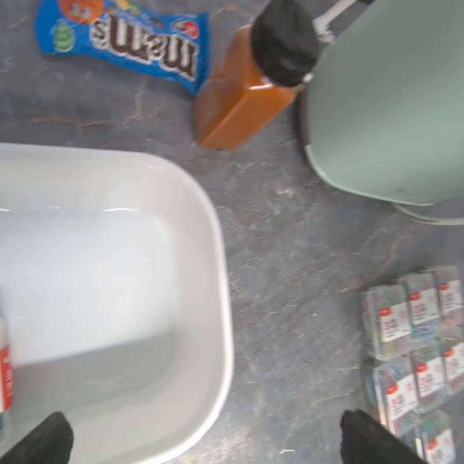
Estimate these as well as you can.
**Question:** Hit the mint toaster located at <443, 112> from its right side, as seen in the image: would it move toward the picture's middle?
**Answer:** yes

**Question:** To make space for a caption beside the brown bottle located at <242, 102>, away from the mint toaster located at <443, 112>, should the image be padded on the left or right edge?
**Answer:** left

